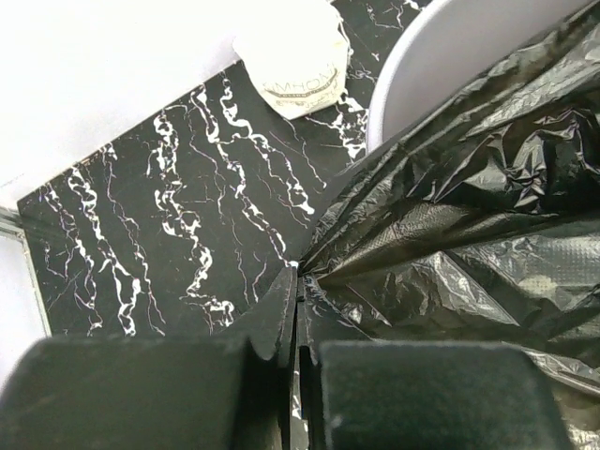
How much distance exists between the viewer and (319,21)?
0.438 meters

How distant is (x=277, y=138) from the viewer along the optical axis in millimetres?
518

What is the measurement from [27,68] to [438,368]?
0.561 meters

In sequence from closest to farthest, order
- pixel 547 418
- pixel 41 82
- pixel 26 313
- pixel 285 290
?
pixel 547 418
pixel 285 290
pixel 41 82
pixel 26 313

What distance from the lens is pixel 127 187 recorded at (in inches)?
21.66

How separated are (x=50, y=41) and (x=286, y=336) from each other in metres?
0.505

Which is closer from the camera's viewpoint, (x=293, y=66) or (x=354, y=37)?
(x=293, y=66)

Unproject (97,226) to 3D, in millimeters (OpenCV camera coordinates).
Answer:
(-303, -3, 541)

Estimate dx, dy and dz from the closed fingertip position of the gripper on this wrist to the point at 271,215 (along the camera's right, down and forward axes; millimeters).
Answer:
(-38, -37, 338)

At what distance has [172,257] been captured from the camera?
50.1 centimetres

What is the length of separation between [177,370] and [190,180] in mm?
526

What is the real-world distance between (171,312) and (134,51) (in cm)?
34.9

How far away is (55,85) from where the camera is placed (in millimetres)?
465

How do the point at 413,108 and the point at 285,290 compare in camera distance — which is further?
the point at 413,108

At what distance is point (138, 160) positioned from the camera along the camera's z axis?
0.560m

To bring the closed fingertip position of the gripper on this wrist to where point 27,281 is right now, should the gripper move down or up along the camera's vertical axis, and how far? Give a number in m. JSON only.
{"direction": "down", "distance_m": 0.061}

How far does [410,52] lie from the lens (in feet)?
0.671

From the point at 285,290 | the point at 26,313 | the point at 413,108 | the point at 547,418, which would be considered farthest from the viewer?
the point at 26,313

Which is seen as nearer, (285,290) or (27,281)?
(285,290)

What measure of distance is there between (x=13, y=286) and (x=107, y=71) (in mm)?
344

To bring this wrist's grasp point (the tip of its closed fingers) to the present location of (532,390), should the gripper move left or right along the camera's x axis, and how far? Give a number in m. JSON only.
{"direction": "right", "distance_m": 0.022}

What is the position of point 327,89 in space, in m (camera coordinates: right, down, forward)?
(0.034, -0.180, 0.473)

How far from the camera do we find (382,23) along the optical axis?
1.757 ft

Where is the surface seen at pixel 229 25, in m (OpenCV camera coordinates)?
(-0.103, -0.290, 0.518)

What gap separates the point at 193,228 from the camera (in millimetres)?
506

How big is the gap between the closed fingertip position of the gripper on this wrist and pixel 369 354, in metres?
0.117

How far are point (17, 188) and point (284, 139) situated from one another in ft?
1.422
